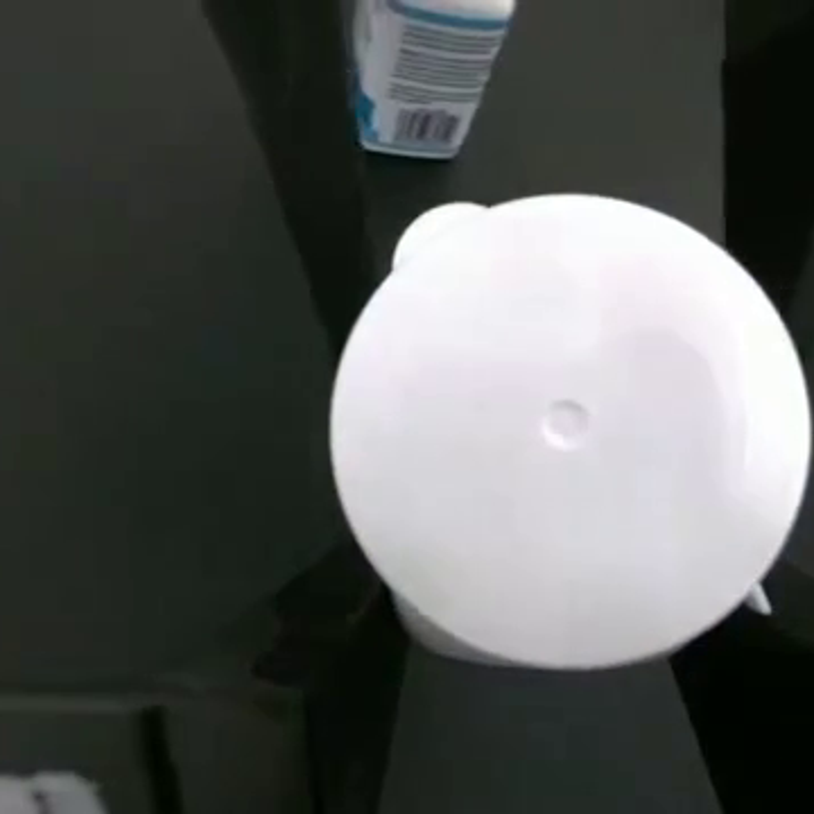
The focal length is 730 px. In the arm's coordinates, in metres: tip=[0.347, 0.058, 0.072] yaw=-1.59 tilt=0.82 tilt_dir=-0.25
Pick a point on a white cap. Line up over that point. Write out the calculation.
White cap: at (573, 419)
Spot straight below the gripper: (528, 534)
Gap right in the image ≈ -0.010 m, ignoring height (the point only appears right of the landing spot because of the viewpoint)
Gap up in the image ≈ -0.001 m
Image right, in the arm's axes = (cos(yaw), sin(yaw)) = (cos(-1.59), sin(-1.59)) = (-0.019, -1.000)
Image up, in the arm's axes = (-sin(yaw), cos(yaw)) = (1.000, -0.019)
Move = gap right × image right + gap up × image up = -0.010 × (-0.019, -1.000) + (-0.001) × (1.000, -0.019) = (-0.001, 0.010) m
New position = tip + move = (0.347, 0.058) + (-0.001, 0.010) = (0.346, 0.068) m
Length of the move = √((-0.001)² + 0.010²) = 0.010 m
Already lined up (within 0.02 m)? 0.010 < 0.02, so yes
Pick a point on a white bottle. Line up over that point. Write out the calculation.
White bottle: at (426, 41)
Spot straight below the gripper: (528, 534)
Gap right in the image ≈ -0.011 m
Gap up in the image ≈ 0.145 m
Image right, in the arm's axes = (cos(yaw), sin(yaw)) = (cos(-1.59), sin(-1.59)) = (-0.019, -1.000)
Image up, in the arm's axes = (-sin(yaw), cos(yaw)) = (1.000, -0.019)
Move = gap right × image right + gap up × image up = -0.011 × (-0.019, -1.000) + 0.145 × (1.000, -0.019) = (0.145, 0.008) m
New position = tip + move = (0.347, 0.058) + (0.145, 0.008) = (0.492, 0.066) m
Length of the move = √(0.145² + 0.008²) = 0.145 m
Already lined up (within 0.02 m)? 0.145 ≥ 0.02, so no
